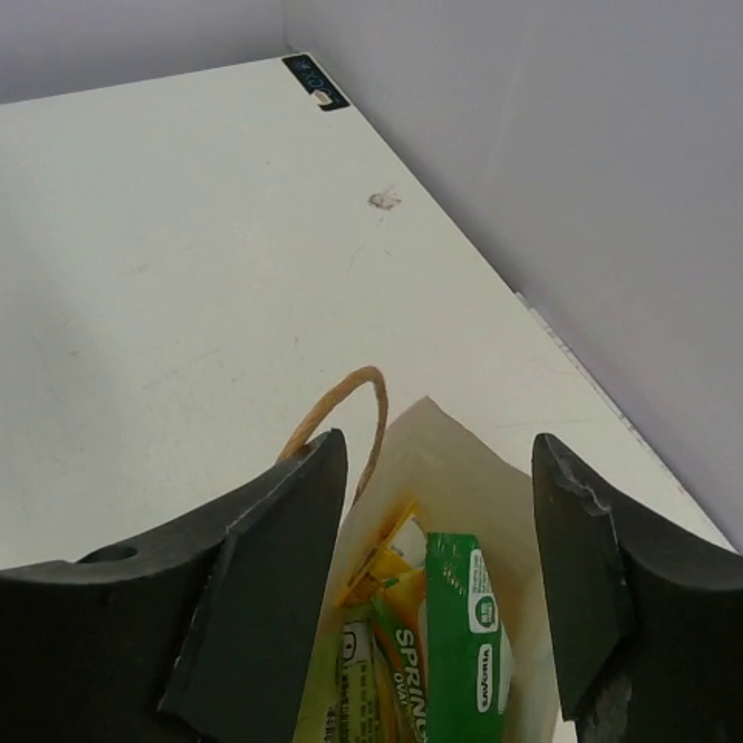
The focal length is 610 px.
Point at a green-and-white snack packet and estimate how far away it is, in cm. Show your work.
Position in the image: (468, 638)
Edges: (428, 638), (507, 637)
Size in the image = sqrt((507 - 428)^2 + (638 - 637)^2) = 79 px
Physical size ≈ 2.8 cm
Depth = focal length * physical size / size in the image = 610 * 2.8 / 79 = 21.6 cm
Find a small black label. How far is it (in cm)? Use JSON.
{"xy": [302, 65], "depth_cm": 71.2}
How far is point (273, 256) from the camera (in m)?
0.544
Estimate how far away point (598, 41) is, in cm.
39.6
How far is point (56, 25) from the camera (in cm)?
59.6
